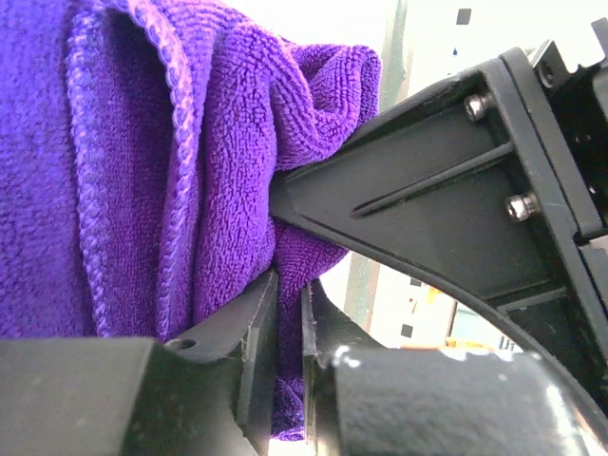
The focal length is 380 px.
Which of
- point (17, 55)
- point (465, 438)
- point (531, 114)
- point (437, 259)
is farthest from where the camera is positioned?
point (437, 259)

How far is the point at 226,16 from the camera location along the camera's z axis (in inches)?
3.39

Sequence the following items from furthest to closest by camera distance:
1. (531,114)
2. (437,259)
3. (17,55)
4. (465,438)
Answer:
(437,259), (531,114), (17,55), (465,438)

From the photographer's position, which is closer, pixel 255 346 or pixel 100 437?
pixel 100 437

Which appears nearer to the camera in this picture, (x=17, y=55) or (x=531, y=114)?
(x=17, y=55)

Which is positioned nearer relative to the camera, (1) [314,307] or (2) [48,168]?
(2) [48,168]

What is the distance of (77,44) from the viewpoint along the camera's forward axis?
7.1 centimetres

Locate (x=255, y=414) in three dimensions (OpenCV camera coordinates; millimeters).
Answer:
(-11, 43, 88)

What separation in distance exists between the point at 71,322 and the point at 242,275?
0.046 m

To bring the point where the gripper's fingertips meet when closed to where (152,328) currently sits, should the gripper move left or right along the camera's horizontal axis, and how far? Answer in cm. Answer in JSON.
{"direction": "left", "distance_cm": 3.7}

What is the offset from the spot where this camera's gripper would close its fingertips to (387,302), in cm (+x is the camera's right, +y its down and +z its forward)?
(13.3, 8.9, 41.5)

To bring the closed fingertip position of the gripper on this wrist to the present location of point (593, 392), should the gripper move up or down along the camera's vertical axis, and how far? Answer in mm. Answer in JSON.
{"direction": "down", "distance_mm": 26}

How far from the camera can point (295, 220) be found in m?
0.128

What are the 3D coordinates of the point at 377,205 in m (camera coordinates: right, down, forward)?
(0.024, -0.008, 0.117)

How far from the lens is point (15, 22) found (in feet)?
0.214

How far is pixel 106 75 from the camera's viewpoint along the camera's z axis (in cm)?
7.7

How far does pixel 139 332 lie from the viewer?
0.337ft

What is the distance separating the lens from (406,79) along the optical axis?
38.8 cm

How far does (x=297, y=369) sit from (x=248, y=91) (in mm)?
92

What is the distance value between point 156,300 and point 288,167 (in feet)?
0.178

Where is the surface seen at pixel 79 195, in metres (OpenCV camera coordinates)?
(-0.050, -0.008, 0.083)

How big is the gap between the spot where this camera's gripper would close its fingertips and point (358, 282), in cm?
22.4

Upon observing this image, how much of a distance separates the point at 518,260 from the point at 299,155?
0.069 m

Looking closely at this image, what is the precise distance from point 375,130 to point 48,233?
0.090 m

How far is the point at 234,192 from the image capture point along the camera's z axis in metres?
0.100

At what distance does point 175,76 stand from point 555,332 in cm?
11.3

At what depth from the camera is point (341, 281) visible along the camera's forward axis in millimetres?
306
